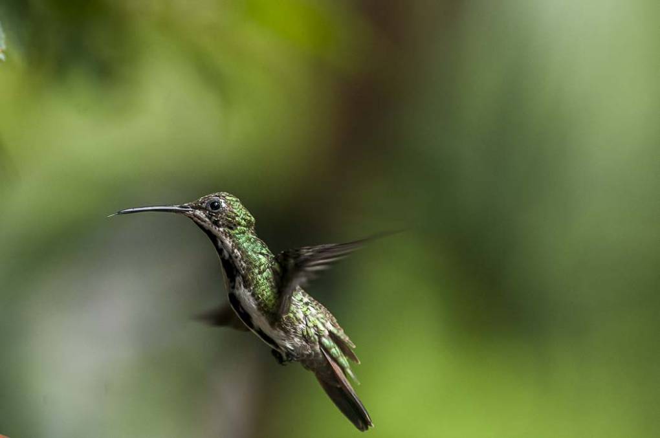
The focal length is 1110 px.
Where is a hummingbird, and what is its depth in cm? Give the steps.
Position in the image: (276, 297)
Endpoints: (197, 200), (371, 426)
Size in pixels = sqrt((371 - 197)^2 + (426 - 200)^2) = 285 px
True size ≈ 8.4 cm
Distance = focal length * true size / size in pixels = 1110 * 8.4 / 285 = 32.7 cm
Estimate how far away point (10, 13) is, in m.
0.37
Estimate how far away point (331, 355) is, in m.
0.35
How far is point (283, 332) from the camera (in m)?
0.34
